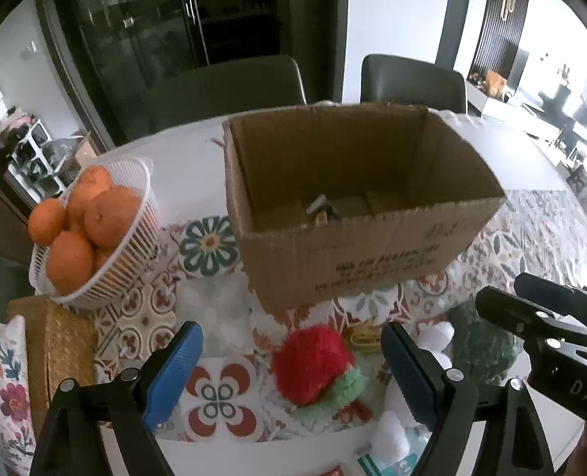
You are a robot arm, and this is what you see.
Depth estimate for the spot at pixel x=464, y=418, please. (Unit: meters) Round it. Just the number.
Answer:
0.04
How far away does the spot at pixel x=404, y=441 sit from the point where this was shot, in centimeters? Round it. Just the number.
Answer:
15
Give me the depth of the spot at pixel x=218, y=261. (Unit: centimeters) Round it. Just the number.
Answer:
31
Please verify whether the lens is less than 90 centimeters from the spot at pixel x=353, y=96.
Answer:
No.
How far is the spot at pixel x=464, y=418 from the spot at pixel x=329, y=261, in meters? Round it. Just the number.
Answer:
0.14
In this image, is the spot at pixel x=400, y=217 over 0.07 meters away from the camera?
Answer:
Yes.
